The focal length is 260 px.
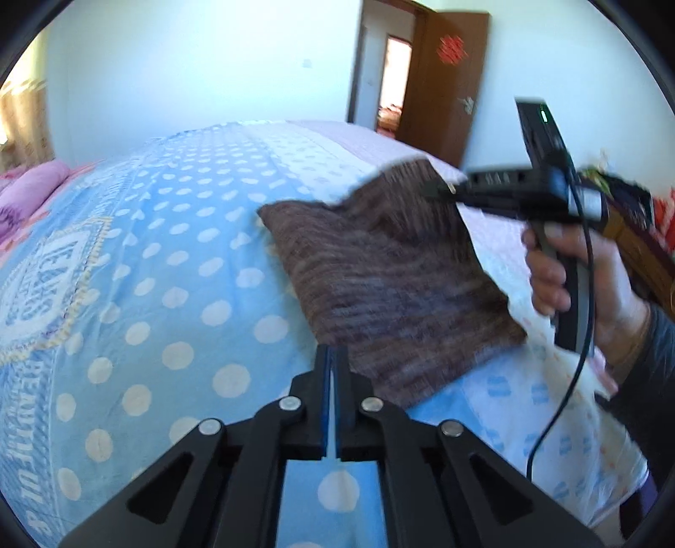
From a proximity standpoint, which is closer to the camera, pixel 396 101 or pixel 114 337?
pixel 114 337

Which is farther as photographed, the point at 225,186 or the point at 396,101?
the point at 396,101

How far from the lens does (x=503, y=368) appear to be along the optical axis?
21.7 centimetres

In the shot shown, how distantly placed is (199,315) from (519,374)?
0.341 metres

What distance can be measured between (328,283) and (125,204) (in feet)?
1.586

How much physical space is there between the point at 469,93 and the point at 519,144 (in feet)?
2.070

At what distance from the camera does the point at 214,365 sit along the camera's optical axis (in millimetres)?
198

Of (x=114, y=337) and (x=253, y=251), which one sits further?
(x=253, y=251)

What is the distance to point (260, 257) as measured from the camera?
0.304 meters

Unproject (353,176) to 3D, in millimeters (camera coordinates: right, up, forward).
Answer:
(52, 247, 530)

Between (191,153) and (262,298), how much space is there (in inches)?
26.23

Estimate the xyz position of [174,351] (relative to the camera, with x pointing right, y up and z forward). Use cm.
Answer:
(-14.2, -5.8, 20.0)

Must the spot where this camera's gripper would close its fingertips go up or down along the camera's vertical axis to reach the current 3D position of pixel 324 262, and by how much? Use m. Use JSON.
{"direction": "up", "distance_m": 0.058}

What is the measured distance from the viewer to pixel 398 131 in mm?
2433

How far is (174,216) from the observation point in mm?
365

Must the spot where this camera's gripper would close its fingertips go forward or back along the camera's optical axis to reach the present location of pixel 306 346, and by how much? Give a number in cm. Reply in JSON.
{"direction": "forward", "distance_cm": 8.9}

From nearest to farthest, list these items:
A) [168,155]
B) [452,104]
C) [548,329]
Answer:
[548,329] → [168,155] → [452,104]

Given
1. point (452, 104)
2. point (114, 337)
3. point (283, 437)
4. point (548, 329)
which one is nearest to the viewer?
point (283, 437)

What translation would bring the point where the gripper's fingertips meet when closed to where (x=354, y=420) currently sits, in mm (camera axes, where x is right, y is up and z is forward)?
(8, -8, -55)

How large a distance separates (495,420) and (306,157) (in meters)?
0.661

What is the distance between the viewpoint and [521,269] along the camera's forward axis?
0.356 m

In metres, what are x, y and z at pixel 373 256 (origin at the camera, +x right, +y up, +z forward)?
(0.045, 0.034, 0.264)

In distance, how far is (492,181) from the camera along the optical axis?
150 mm

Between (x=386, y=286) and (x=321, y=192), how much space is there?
28.3 cm

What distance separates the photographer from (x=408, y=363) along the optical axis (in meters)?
0.193

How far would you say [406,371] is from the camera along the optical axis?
0.188 m

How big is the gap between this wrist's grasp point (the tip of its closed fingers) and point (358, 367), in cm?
6.2
